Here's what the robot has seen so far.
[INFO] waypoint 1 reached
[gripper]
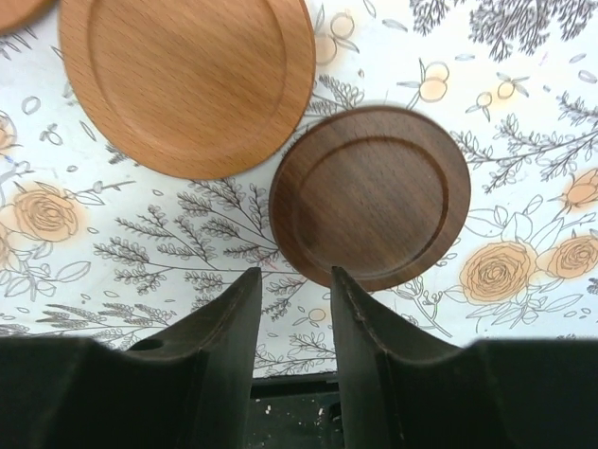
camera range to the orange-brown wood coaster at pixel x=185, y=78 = 137 millimetres
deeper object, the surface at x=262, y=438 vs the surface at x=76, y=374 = the surface at x=262, y=438
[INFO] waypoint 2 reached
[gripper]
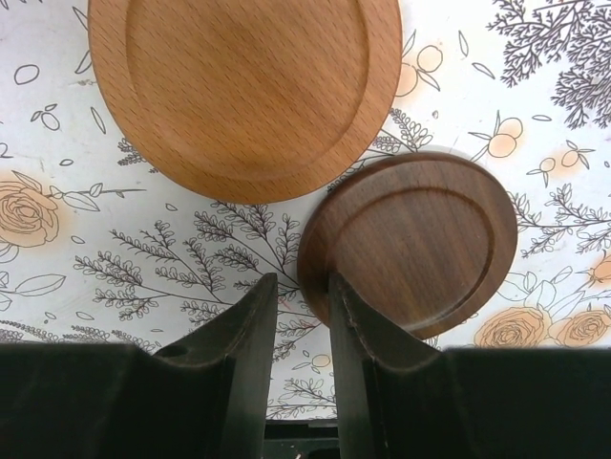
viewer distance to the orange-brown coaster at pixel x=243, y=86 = 113 millimetres
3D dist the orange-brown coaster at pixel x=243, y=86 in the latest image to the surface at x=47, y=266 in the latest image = 102 millimetres
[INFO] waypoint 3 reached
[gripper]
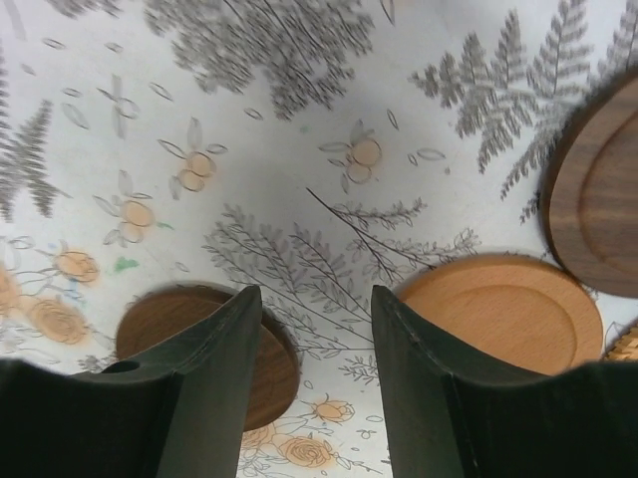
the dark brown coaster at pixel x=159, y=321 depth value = 175 millimetres
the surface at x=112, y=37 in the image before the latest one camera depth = 102 millimetres
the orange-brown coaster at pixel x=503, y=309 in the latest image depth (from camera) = 153 millimetres
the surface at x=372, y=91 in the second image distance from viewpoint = 116 millimetres
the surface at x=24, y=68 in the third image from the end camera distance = 138 millimetres
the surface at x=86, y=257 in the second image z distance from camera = 142 millimetres
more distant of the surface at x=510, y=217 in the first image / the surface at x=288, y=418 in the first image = the surface at x=288, y=418 in the first image
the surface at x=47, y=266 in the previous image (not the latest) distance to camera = 141 millimetres
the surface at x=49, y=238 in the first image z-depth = 171 millimetres
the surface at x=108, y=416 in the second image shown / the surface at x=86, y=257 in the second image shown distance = 130 millimetres
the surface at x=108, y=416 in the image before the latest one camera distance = 30 millimetres
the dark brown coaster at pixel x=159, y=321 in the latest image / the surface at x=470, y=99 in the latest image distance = 153 millimetres
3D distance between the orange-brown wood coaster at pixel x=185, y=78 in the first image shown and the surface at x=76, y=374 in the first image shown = 125 millimetres
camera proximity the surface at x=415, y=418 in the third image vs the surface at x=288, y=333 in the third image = the surface at x=415, y=418 in the third image
